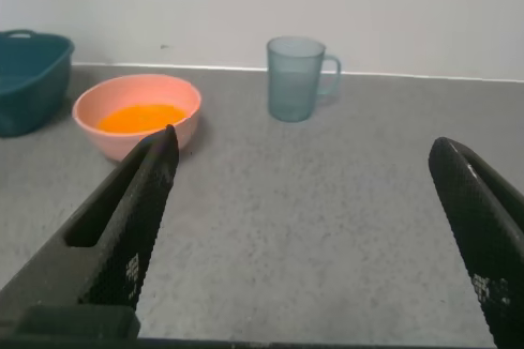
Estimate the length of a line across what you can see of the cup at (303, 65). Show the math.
Physical size ≈ 12.6 cm
Edges: (303, 37), (305, 118)
Apparent size = √((305 − 303)² + (118 − 37)²) = 81 px
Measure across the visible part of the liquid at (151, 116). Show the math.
Physical size ≈ 11.0 cm
Edges: (97, 124), (183, 112)
Apparent size = √((183 − 97)² + (124 − 112)²) = 87 px
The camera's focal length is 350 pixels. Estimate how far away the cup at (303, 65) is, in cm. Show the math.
Depth = focal length × physical size / apparent size = 350 × 12.6 / 81 = 54.4 cm
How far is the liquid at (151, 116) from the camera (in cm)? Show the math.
Depth = focal length × physical size / apparent size = 350 × 11.0 / 87 = 44.3 cm
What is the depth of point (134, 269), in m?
0.087
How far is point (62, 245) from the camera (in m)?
0.075
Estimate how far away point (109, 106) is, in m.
0.464
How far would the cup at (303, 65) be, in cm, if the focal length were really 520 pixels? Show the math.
Depth = focal length × physical size / apparent size = 520 × 12.6 / 81 = 80.9 cm
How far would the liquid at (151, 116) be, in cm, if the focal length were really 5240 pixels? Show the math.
Depth = focal length × physical size / apparent size = 5240 × 11.0 / 87 = 662.5 cm
